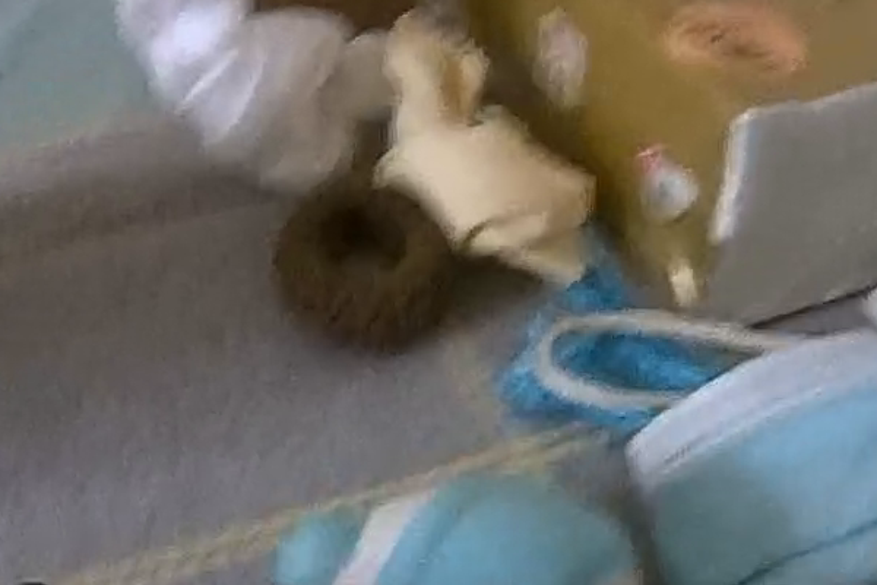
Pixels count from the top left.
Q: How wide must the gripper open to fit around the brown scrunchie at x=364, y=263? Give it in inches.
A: Approximately 1.7in
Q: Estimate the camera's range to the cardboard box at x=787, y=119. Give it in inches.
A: Approximately 7.8in
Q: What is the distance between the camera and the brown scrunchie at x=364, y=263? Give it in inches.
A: Approximately 9.7in
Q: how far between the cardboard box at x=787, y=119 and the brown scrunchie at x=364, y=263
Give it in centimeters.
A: Approximately 10.0cm
